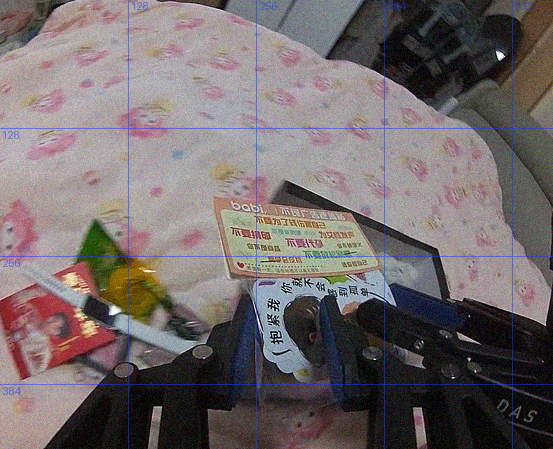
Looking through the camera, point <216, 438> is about 197 mm away.
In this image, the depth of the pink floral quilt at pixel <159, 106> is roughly 394 mm.
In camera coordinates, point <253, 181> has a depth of 415 mm.
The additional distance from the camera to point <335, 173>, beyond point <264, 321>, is 441 mm.
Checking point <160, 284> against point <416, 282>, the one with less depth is point <160, 284>.
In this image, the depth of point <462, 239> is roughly 579 mm.
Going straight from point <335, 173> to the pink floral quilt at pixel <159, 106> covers 376 mm.
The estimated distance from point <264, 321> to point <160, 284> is 212 mm.
